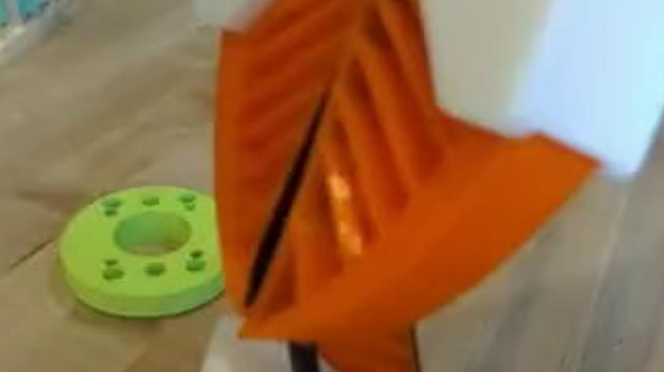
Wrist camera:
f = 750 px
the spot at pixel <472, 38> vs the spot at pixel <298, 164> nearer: The spot at pixel <472, 38>.
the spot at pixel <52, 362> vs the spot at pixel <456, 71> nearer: The spot at pixel <456, 71>.
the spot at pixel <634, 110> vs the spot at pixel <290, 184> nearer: The spot at pixel <634, 110>.
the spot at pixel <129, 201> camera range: 42 centimetres.
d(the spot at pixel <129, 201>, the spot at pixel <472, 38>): 34 centimetres.
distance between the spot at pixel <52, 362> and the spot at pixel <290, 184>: 25 centimetres.
